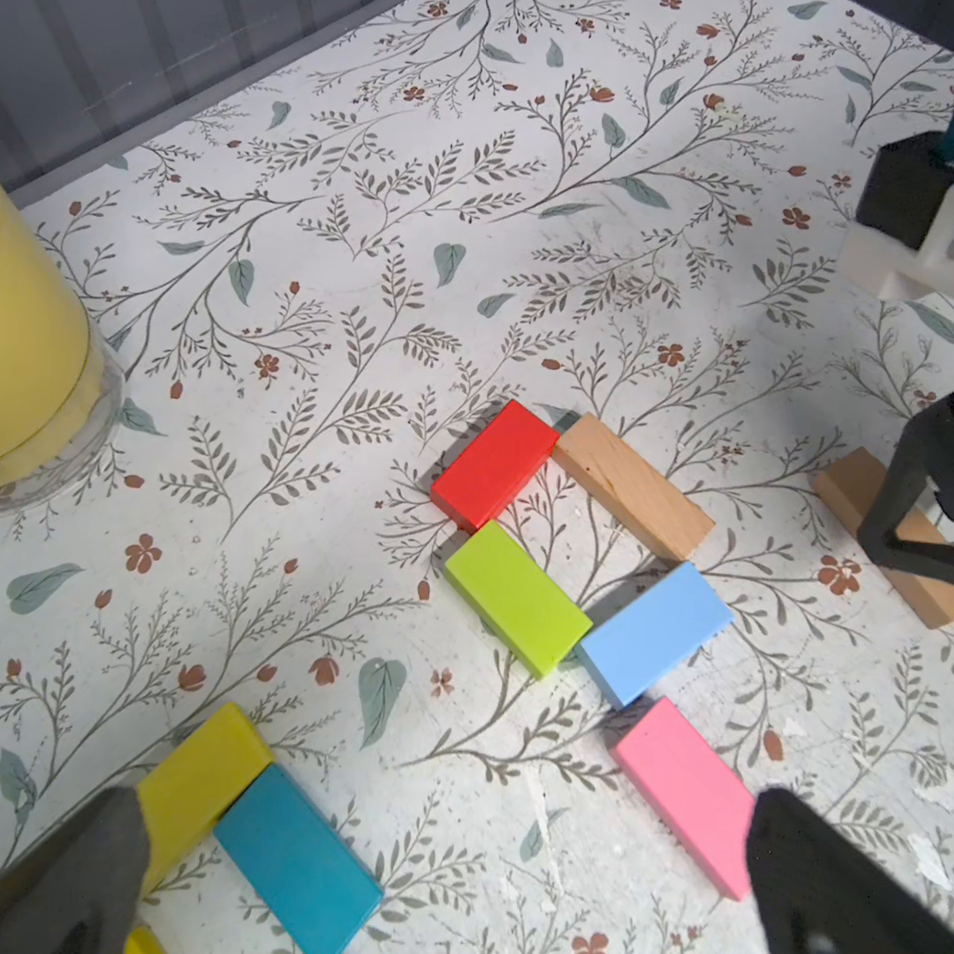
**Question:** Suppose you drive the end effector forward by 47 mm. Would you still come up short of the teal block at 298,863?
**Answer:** Yes

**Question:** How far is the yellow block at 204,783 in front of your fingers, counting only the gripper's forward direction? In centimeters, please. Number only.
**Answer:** 9.9

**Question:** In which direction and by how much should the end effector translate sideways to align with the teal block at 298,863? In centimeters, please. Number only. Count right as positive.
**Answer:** -5.1

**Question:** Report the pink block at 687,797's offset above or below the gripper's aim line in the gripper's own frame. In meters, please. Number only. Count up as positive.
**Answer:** -0.123

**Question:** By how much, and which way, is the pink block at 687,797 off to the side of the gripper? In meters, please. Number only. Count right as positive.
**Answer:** 0.090

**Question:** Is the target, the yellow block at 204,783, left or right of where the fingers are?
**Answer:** left

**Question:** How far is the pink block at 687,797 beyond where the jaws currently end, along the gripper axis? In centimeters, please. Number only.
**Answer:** 9.4

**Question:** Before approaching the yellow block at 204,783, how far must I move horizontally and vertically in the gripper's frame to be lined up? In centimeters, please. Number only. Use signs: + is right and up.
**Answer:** (-8.9, -12.2)

